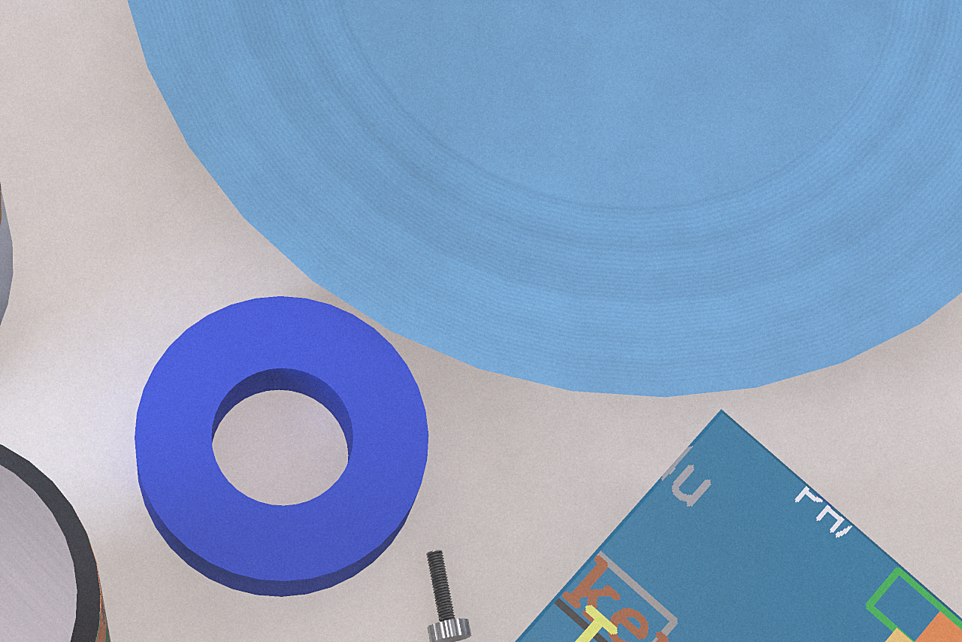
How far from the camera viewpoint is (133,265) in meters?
0.598

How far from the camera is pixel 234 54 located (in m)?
0.600

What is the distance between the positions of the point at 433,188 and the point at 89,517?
112 millimetres

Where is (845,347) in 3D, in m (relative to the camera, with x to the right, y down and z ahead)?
(0.085, 0.006, 0.588)

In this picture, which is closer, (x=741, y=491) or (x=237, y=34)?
(x=741, y=491)

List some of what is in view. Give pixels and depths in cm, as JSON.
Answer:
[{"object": "bolt", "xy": [443, 601], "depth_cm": 57.6}]

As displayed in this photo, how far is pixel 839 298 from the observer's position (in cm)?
59.6

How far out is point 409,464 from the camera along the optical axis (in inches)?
22.50

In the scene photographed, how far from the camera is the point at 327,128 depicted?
602 millimetres

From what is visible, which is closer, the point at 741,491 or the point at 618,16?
the point at 741,491

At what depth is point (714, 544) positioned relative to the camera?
1.686 feet

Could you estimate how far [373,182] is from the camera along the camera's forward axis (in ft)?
1.963

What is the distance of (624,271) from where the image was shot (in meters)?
0.600

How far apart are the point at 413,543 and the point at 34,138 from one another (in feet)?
0.437

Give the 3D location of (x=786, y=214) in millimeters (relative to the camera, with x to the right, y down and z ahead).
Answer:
(74, -26, 611)

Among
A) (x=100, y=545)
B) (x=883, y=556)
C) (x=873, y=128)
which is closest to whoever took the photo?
(x=883, y=556)

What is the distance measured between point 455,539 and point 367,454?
3.3cm

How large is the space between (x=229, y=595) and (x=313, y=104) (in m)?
0.119
